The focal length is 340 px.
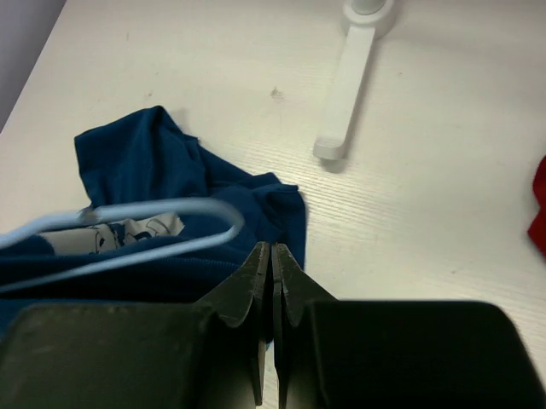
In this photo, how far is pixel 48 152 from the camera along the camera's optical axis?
1.688ft

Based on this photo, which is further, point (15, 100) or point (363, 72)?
point (15, 100)

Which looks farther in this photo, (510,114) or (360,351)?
(510,114)

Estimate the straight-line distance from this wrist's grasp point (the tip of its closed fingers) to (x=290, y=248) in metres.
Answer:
0.196

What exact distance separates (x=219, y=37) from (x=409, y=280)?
39.5 cm

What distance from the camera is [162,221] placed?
38.5 cm

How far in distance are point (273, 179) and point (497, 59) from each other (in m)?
0.256

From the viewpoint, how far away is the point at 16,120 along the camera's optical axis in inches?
22.28

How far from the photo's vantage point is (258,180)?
372 millimetres

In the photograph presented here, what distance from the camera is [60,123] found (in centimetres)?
52.5

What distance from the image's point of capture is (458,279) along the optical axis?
0.291 metres

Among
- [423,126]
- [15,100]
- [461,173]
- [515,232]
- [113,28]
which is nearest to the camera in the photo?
[515,232]

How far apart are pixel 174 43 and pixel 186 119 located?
14.0 cm

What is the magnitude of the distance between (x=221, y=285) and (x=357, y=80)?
322 mm

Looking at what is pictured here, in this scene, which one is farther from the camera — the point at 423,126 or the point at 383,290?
the point at 423,126

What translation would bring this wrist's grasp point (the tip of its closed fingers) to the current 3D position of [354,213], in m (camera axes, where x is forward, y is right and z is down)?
(0.188, 0.084, -0.011)

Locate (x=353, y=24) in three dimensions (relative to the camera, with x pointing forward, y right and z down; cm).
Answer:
(37.3, 9.3, -20.0)

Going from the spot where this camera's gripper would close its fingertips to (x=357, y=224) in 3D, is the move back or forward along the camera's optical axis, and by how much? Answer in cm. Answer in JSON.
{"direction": "forward", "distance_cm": 18.4}

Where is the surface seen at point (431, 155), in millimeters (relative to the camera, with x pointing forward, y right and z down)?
(328, 158, -47)

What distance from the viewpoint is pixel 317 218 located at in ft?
1.139

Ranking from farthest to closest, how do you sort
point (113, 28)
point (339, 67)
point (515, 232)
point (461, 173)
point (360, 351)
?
point (113, 28)
point (339, 67)
point (461, 173)
point (515, 232)
point (360, 351)

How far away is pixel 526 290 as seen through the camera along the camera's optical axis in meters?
0.273

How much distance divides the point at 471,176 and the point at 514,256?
0.078 meters

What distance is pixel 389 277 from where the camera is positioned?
0.310 meters

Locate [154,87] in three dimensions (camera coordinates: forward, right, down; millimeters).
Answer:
(479, -165, -166)

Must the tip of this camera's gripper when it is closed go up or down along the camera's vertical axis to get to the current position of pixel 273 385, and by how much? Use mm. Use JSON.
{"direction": "down", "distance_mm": 143}

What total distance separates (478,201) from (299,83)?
0.231 metres
